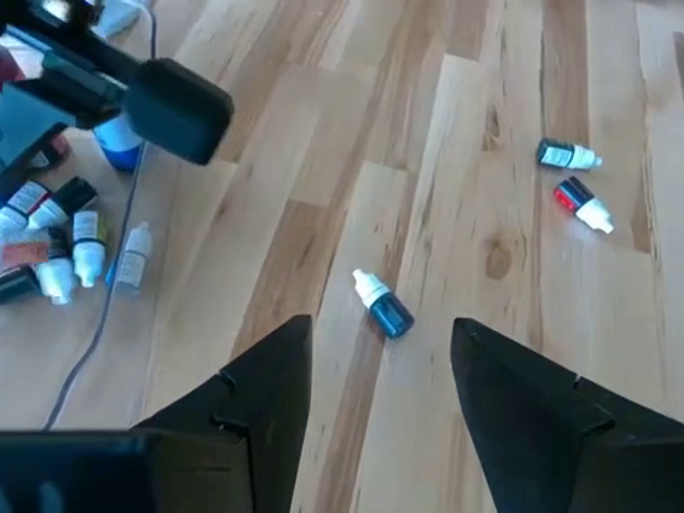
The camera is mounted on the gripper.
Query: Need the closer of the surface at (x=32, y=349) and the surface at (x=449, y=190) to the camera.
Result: the surface at (x=32, y=349)
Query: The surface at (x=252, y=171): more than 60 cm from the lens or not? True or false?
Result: false
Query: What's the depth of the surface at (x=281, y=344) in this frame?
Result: 8.7 cm
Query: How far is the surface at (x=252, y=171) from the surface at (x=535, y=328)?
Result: 22.6 cm
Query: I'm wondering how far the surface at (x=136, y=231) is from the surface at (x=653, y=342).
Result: 35.0 cm
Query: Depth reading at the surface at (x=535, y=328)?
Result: 29.9 cm
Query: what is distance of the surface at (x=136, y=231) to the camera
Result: 30.6 cm
